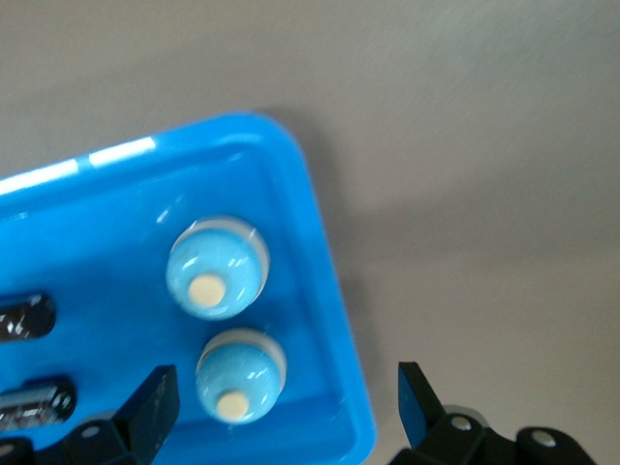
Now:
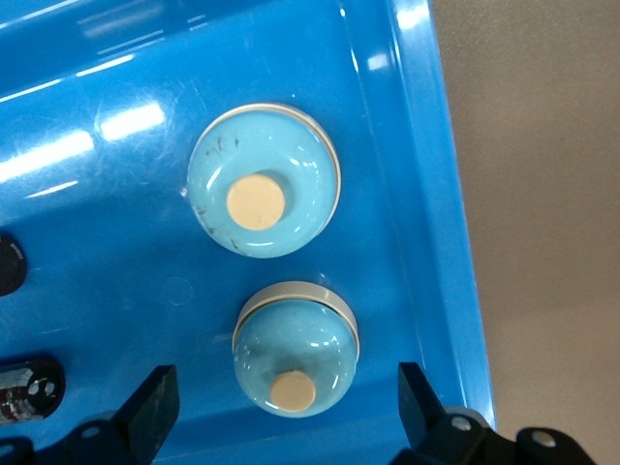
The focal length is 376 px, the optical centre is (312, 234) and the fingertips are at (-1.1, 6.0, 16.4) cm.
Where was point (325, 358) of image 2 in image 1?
[257, 383]
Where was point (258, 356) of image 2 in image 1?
[212, 381]
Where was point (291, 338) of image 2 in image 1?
[234, 369]
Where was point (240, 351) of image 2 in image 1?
[201, 376]
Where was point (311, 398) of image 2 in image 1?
[245, 410]
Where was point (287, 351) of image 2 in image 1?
[232, 377]
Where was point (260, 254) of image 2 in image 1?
[212, 318]
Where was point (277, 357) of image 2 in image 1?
[224, 382]
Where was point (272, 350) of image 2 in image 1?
[222, 377]
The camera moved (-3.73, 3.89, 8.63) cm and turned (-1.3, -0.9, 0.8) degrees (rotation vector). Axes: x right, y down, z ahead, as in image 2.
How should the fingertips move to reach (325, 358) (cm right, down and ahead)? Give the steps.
In image 1: (257, 383)
Lens distortion: small
Corrected for the turn = (257, 383) rotated by (1.3, 0.9, -0.8) degrees = (265, 374)
Shift in x = 265 - 325 = -60 px
Pixels from centre = 265 - 312 = -47 px
Depth = (focal length × move right - pixels from centre × move ahead) / shift = (376 × (-3.73) - (-47) × 8.63) / (-60) = (-1402.48 - (-405.61)) / (-60) = -996.87 / (-60) = 16.6 cm
Right of the camera = (x - centre x) × depth / focal length = (325 - 312) × 16.6 / 376 = 0.6 cm
Down from the camera = (y - centre y) × depth / focal length = (358 - 234) × 16.6 / 376 = 5.5 cm
From the fingertips = (right, down, depth) - fingertips = (0.6, 5.5, 16.6) - (-1.1, 6.0, 16.4) = (1.7, -0.5, 0.2) cm
Would the fingertips close on that exact spot? yes
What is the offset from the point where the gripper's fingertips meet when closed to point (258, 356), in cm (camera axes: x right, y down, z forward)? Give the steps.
In image 1: (212, 381)
Lens distortion: small
Corrected for the turn = (212, 381) rotated by (1.3, 0.9, -0.8) degrees = (221, 372)
Shift in x = 221 - 258 = -37 px
Pixels from centre = 221 - 312 = -91 px
Depth = (focal length × move right - pixels from centre × move ahead) / shift = (376 × (-3.73) - (-91) × 8.63) / (-37) = (-1402.48 - (-785.33)) / (-37) = -617.15 / (-37) = 16.7 cm
Right of the camera = (x - centre x) × depth / focal length = (258 - 312) × 16.7 / 376 = -2.4 cm
Down from the camera = (y - centre y) × depth / focal length = (356 - 234) × 16.7 / 376 = 5.4 cm
From the fingertips = (right, down, depth) - fingertips = (-2.4, 5.4, 16.7) - (-1.1, 6.0, 16.4) = (-1.3, -0.6, 0.3) cm
Would the fingertips close on that exact spot? yes
